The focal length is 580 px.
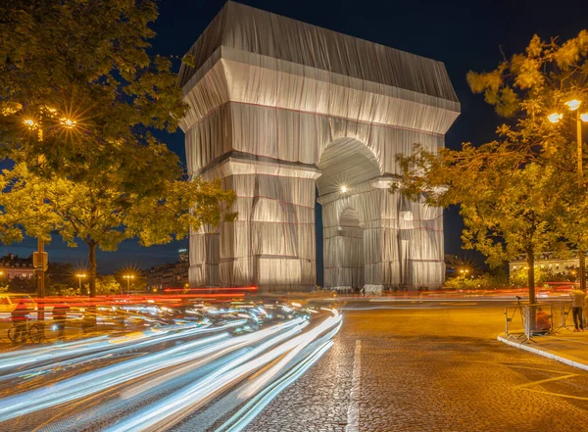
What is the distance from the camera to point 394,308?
31484 millimetres

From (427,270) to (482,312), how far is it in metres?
19.3

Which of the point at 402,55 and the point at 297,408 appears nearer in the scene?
the point at 297,408

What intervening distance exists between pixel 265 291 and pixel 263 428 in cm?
3128

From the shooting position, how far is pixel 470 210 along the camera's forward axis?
64.0 ft

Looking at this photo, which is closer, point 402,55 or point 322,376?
point 322,376

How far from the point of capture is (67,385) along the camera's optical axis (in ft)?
28.0

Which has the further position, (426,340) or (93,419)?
(426,340)

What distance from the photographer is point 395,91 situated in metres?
44.9

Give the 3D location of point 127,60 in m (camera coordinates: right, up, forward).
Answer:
(-3.05, 2.86, 10.73)

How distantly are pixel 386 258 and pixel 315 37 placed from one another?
17.4 m

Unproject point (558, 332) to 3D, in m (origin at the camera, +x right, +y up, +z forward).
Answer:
(7.46, -3.29, 16.50)

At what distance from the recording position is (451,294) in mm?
45156

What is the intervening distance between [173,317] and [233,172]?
15080 millimetres

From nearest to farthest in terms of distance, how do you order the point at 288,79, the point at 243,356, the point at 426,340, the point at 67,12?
the point at 67,12, the point at 243,356, the point at 426,340, the point at 288,79

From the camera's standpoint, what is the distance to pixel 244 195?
125ft

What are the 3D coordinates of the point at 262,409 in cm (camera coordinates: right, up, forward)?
(-38, -231, 697)

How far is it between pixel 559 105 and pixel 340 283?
41908 mm

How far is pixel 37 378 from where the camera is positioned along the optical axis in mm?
9289

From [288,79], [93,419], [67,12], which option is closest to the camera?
[93,419]

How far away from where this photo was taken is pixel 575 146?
13.1 m

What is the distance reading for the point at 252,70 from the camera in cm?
3797

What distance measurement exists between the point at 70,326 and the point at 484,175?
15533mm
